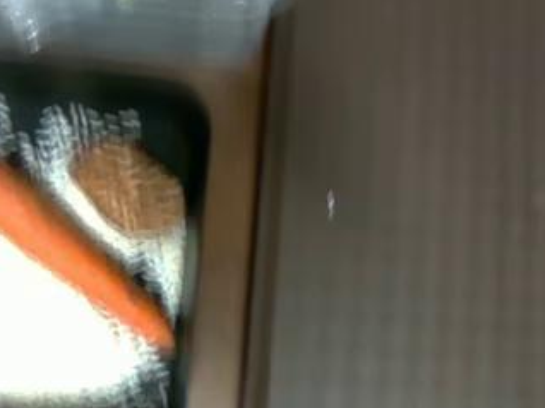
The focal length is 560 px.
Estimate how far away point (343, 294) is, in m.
0.319
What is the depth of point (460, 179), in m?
0.338
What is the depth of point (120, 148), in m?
0.288
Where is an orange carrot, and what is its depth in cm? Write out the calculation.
Location: (2, 198)
Edges: (53, 272), (83, 235)
Size in the image = √((83 − 53)² + (272 − 235)²) = 48 px
True size ≈ 2.4 cm
Depth = focal length × true size / size in the image = 560 × 2.4 / 48 = 28.0 cm
